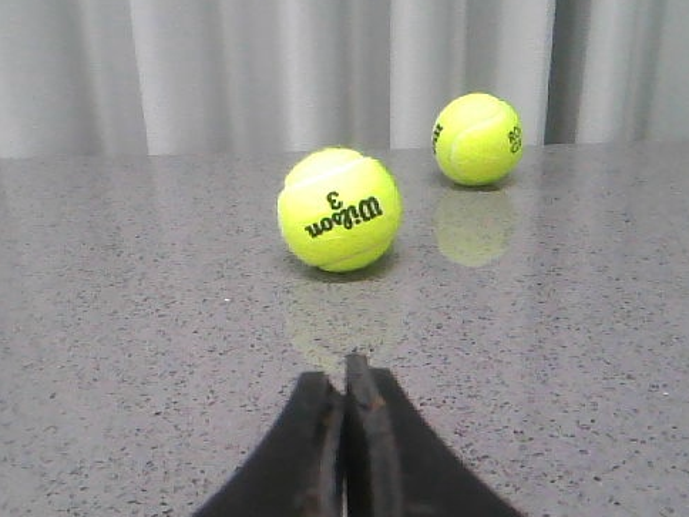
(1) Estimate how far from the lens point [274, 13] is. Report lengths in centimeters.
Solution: 61.6 cm
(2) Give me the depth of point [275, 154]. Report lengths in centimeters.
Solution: 65.9 cm
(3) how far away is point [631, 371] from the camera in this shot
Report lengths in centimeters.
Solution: 29.2 cm
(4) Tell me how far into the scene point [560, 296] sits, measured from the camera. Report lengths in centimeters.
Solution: 35.7 cm
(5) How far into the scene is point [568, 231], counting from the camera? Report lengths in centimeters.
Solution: 44.1 cm
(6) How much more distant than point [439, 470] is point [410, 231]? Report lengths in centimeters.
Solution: 37.3 cm
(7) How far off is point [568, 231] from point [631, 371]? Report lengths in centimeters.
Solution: 16.4 cm
